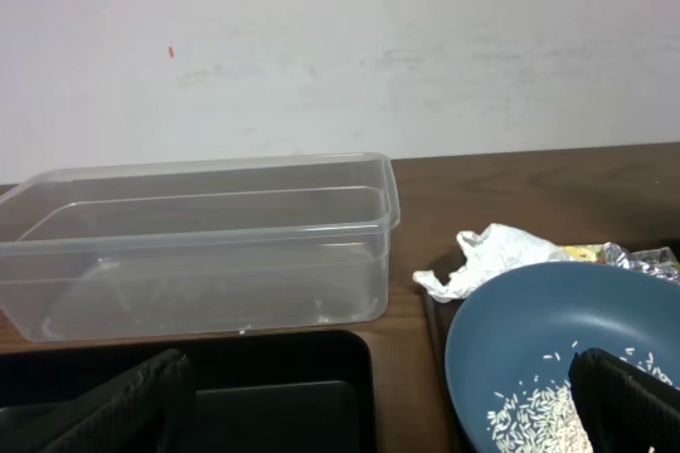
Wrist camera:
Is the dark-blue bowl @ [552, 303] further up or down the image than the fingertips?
up
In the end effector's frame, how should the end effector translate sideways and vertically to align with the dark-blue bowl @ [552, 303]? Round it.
right 0.13 m and down 0.12 m
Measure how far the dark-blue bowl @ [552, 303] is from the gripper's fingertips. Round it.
0.25 m
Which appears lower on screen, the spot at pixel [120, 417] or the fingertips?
the spot at pixel [120, 417]
